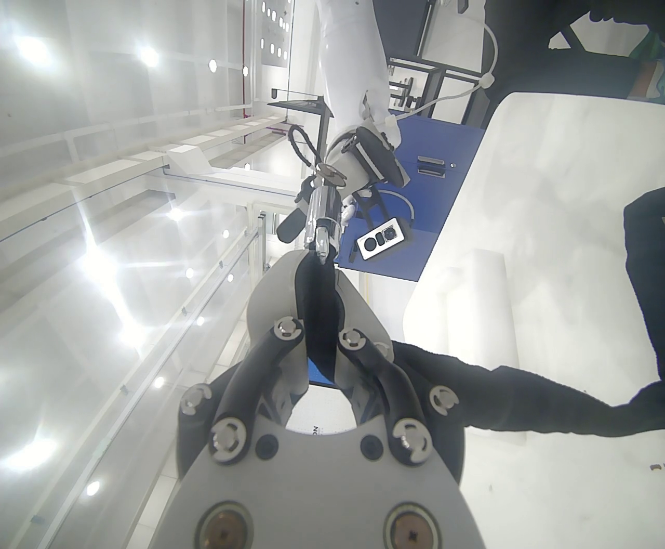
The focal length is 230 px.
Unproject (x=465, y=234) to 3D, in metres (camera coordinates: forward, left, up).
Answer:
(0.484, -0.304, 0.079)

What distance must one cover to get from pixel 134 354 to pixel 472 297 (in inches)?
162.42

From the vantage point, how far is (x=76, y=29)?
211.6 cm

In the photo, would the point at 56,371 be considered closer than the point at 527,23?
No

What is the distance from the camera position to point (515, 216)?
1.159 feet

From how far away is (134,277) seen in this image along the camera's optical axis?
300.2 centimetres

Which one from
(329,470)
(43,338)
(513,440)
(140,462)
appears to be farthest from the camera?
(140,462)

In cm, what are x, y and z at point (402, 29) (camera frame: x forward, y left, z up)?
(224.3, -80.3, 234.7)

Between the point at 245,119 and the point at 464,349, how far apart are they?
20.074 ft

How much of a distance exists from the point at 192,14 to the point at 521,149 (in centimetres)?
491.1

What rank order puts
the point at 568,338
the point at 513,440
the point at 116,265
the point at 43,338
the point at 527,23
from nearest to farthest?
the point at 568,338, the point at 513,440, the point at 527,23, the point at 43,338, the point at 116,265

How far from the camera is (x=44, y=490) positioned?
2443 millimetres

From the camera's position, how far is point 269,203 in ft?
12.04

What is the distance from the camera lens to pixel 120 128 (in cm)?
270.5

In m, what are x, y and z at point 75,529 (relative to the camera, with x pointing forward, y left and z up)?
(2.704, 2.856, -2.998)

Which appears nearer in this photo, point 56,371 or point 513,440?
point 513,440

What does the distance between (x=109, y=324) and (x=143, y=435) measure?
1856 millimetres

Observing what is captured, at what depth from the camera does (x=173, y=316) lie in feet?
12.15

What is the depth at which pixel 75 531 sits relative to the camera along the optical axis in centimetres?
270.8

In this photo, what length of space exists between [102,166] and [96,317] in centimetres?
170.3

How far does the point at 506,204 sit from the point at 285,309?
0.44 meters

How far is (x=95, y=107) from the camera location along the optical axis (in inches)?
94.87

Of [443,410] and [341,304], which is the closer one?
[443,410]
